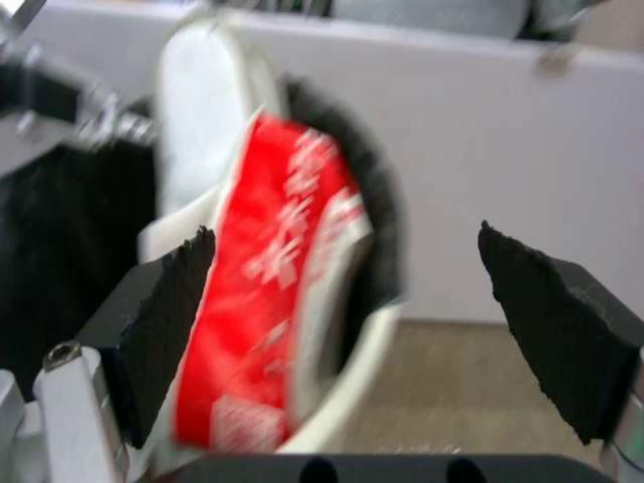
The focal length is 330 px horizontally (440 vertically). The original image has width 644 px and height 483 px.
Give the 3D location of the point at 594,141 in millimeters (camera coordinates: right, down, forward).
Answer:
(398, -107, 477)

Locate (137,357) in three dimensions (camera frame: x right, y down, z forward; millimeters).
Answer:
(-42, 20, 74)

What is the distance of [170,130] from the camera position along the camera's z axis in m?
0.253

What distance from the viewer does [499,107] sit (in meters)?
0.451

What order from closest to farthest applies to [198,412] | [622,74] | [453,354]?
[198,412]
[622,74]
[453,354]

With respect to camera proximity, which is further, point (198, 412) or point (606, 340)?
point (198, 412)

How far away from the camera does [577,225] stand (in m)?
0.550

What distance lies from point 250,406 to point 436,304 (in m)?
0.529

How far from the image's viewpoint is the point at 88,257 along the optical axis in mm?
259

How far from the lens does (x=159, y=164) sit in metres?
0.261

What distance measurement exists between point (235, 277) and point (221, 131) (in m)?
0.095

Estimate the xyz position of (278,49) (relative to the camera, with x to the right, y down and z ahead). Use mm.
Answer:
(-56, -179, 410)

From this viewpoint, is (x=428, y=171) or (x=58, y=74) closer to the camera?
(x=58, y=74)

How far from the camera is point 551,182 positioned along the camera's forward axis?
510 mm

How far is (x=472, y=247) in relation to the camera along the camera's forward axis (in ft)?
1.873

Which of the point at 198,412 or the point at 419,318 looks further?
the point at 419,318

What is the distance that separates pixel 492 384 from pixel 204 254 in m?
0.637

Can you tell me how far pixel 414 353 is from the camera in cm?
62.2

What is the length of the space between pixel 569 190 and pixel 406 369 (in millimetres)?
345

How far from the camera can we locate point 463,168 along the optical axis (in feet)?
1.624

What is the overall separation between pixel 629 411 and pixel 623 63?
20.77 inches

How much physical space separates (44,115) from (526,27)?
0.987m

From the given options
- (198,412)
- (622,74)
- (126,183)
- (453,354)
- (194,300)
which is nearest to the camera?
(194,300)
